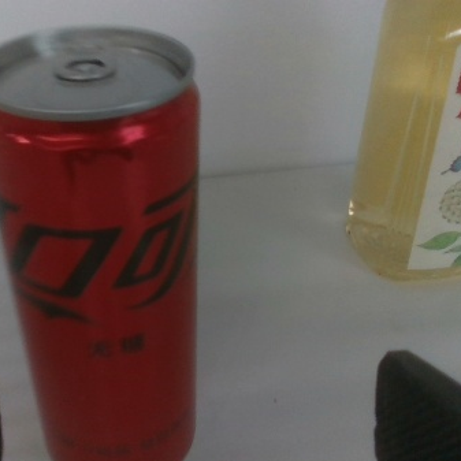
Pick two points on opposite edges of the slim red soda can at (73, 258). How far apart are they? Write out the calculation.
Actual size ≈ 5.0 cm
Edges: (7, 258), (194, 258)
Apparent size = 194 - 7 = 187 px
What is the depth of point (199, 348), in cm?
26.9
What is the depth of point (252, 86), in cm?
36.1
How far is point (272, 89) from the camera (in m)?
0.364
